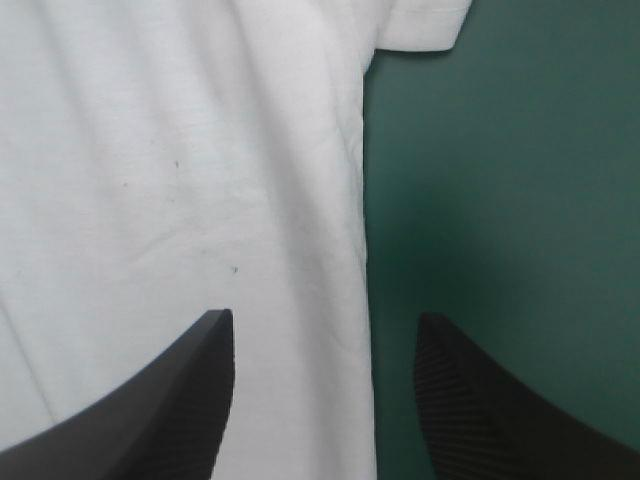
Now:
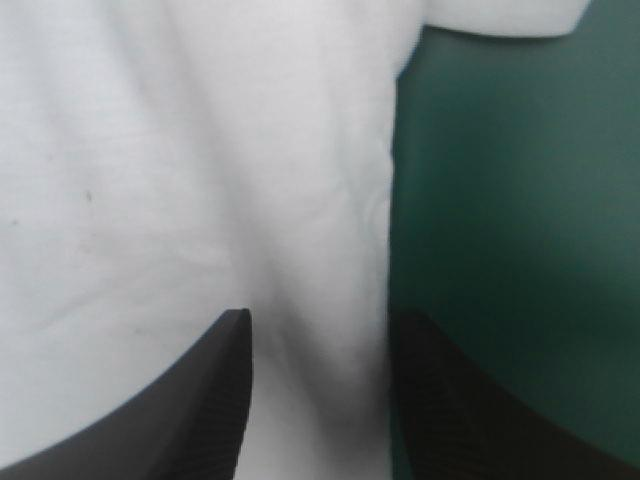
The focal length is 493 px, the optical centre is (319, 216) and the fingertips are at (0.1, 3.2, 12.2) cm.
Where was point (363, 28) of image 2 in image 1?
[346, 44]
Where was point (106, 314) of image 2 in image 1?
[182, 242]
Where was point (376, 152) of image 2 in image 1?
[354, 113]
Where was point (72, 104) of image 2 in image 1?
[170, 106]
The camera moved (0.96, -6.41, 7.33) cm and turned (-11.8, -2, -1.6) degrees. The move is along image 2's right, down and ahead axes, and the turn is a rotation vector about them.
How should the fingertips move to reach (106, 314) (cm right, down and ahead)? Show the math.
In image 1: (182, 242)
Lens distortion: small
With the camera's turn undone = (182, 242) rotated by (11.8, 2, 1.6) degrees = (200, 136)
Disparity in y = 136 − 314 = -178 px
Pixels from centre = 136 − 216 = -80 px
Depth = (focal length × move down − pixels from centre × move ahead) / disparity = (493 × (-6.41) − (-80) × 7.33) / (-178) = (-3160.13 − (-586.4)) / (-178) = -2573.73 / (-178) = 14.5 cm
Right of the camera = (x − centre x) × depth / focal length = (106 − 319) × 14.5 / 493 = -6.3 cm
Down from the camera = (y − centre y) × depth / focal length = (314 − 216) × 14.5 / 493 = 2.9 cm
From the fingertips = (right, down, depth) − fingertips = (-6.3, 2.9, 14.5) − (0.1, 3.2, 12.2) = (-6.4, -0.3, 2.3) cm
Between the fingers? no
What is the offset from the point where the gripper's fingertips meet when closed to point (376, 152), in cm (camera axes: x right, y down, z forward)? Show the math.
In image 1: (354, 113)
Lens distortion: small
With the camera's turn undone = (354, 113) rotated by (11.8, 2, 1.6) degrees = (379, 1)
Disparity in y = 1 − 152 = -151 px
Pixels from centre = 1 − 216 = -215 px
Depth = (focal length × move down − pixels from centre × move ahead) / disparity = (493 × (-6.41) − (-215) × 7.33) / (-151) = (-3160.13 − (-1575.95)) / (-151) = -1584.18 / (-151) = 10.5 cm
Right of the camera = (x − centre x) × depth / focal length = (376 − 319) × 10.5 / 493 = 1.2 cm
Down from the camera = (y − centre y) × depth / focal length = (152 − 216) × 10.5 / 493 = -1.4 cm
From the fingertips = (right, down, depth) − fingertips = (1.2, -1.4, 10.5) − (0.1, 3.2, 12.2) = (1.1, -4.6, -1.7) cm
Between the fingers? no
